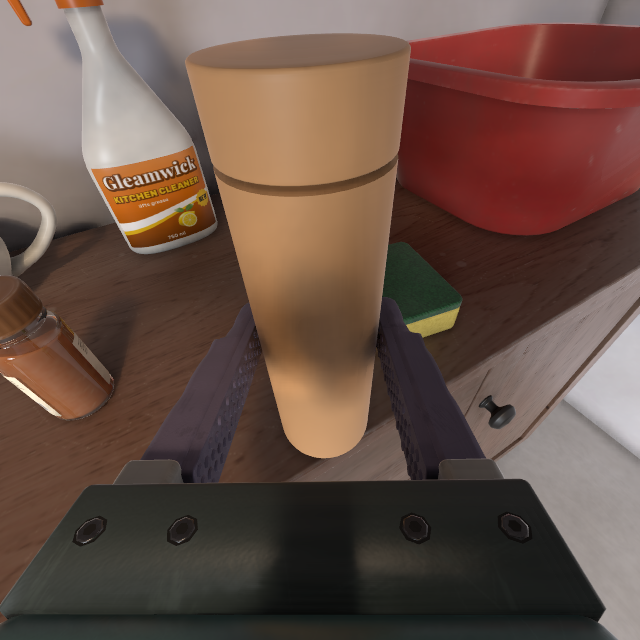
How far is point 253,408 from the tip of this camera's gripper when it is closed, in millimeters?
109

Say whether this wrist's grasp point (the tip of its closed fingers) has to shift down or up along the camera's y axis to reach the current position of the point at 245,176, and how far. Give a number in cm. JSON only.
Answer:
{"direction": "up", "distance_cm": 3.1}

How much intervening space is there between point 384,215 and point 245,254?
42mm

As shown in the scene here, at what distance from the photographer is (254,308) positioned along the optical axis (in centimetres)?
12.0

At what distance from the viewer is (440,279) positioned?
0.281 meters

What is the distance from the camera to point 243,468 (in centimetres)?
21.1

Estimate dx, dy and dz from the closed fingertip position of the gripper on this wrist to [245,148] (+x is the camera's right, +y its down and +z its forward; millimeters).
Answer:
(-16, -35, -95)

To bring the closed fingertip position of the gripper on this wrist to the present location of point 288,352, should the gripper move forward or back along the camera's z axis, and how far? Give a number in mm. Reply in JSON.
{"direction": "back", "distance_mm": 44}

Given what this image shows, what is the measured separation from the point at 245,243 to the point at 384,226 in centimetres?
4.1

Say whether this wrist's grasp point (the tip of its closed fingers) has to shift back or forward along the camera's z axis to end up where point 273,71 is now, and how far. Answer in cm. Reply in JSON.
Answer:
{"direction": "back", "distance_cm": 10.7}

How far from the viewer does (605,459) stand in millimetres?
965

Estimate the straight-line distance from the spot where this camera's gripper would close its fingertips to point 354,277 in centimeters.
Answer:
6.9

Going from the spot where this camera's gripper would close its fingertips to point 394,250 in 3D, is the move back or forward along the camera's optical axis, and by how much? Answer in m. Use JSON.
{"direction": "forward", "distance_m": 0.145}

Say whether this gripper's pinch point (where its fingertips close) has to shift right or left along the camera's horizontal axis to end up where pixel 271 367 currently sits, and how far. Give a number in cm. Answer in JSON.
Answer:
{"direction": "left", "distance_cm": 2.1}

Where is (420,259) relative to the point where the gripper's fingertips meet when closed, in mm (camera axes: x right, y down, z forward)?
(91, -52, 133)

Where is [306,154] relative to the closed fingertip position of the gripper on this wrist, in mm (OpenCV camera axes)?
(-3, -33, -96)

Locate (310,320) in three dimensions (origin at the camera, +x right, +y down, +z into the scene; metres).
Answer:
(-0.003, 0.000, 0.109)

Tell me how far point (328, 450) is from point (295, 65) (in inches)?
6.64

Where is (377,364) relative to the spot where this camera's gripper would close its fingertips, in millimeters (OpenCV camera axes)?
(46, 38, 94)

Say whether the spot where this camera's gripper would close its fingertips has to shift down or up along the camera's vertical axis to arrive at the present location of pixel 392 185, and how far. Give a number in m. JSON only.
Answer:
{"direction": "up", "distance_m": 0.035}
